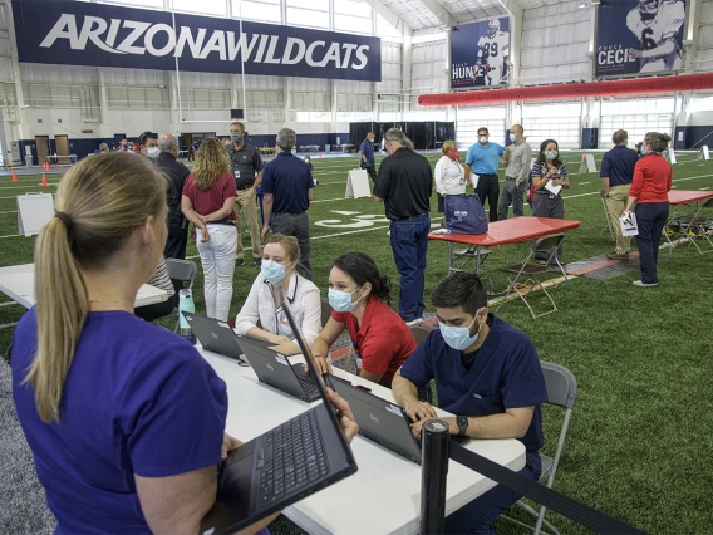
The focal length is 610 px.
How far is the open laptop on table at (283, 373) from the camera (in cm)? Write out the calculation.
Edges: (237, 337), (319, 397)
Actual span ≈ 45.6 cm
Span in the image = √((319 − 237)² + (397 − 337)²) = 102 px
Depth = focal length × actual span ÷ span in the image = 610 × 45.6 ÷ 102 = 272.7 cm
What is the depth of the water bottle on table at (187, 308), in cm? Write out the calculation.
Edges: (187, 288), (190, 342)
Actual span ≈ 33.3 cm
Span in the image = √((190 − 187)² + (342 − 288)²) = 54 px
Depth = focal length × actual span ÷ span in the image = 610 × 33.3 ÷ 54 = 376.2 cm
